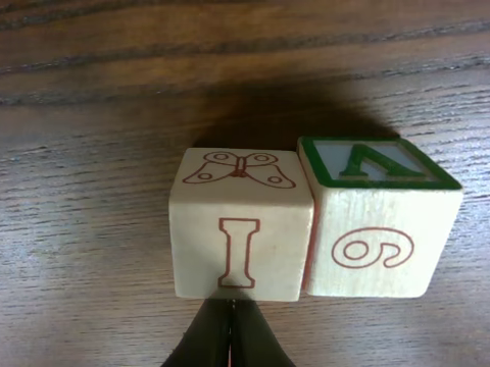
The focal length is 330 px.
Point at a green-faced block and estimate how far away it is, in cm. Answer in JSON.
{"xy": [380, 218], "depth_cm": 6.8}
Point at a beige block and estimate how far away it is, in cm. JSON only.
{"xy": [241, 240], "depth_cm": 7.2}
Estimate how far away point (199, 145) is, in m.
0.10
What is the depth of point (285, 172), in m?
0.08
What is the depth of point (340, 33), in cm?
8.0
